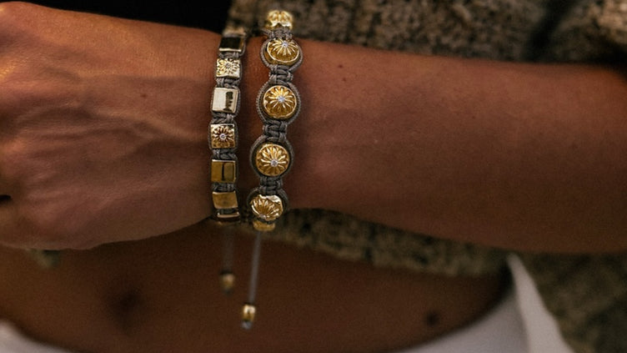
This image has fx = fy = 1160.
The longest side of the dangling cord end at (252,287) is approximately 2.5 cm.
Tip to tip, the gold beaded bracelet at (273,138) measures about 7.6 cm.
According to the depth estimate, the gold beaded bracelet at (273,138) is 27.7 cm from the camera.
